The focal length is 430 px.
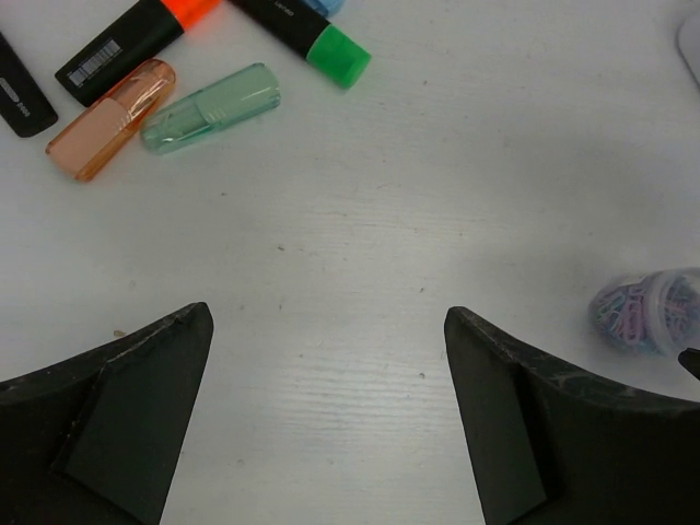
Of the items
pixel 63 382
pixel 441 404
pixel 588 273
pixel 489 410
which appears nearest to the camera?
pixel 63 382

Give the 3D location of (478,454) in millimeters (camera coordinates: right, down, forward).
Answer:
(36, 50, 113)

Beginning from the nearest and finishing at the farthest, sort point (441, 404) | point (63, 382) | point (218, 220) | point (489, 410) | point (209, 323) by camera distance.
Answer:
point (63, 382) → point (489, 410) → point (209, 323) → point (218, 220) → point (441, 404)

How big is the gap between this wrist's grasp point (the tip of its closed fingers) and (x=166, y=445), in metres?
0.06

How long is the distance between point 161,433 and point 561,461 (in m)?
0.09

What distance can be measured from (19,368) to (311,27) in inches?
10.13

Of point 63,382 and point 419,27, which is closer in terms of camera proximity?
point 63,382

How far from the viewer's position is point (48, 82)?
244 mm

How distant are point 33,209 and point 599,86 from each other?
1.249 feet

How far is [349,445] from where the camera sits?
269 mm

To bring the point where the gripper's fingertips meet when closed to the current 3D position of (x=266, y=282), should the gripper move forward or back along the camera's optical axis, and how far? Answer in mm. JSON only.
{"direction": "forward", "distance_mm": 114}

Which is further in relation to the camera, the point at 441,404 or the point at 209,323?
the point at 441,404

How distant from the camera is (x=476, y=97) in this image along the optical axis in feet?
0.95

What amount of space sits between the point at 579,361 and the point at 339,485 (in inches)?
7.28

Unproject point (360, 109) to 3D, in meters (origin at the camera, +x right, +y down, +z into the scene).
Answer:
(0.012, -0.101, 0.276)

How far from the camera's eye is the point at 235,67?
0.26 m

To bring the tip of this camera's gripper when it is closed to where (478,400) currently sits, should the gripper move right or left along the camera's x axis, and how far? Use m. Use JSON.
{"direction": "right", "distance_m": 0.041}

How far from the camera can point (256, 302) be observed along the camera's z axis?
262 mm

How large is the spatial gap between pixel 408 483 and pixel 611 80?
1.042 ft

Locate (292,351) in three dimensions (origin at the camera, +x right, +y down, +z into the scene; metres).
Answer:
(-0.030, 0.052, 0.265)

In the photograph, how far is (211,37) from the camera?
0.855 ft

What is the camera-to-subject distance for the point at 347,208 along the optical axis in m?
0.27

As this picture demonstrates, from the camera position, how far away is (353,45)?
258mm

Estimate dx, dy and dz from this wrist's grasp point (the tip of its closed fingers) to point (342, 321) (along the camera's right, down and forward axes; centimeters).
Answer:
(0.6, 1.7, 12.1)

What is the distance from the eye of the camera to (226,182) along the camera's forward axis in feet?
0.85

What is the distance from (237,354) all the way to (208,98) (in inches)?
5.98

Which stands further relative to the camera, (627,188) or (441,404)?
(627,188)
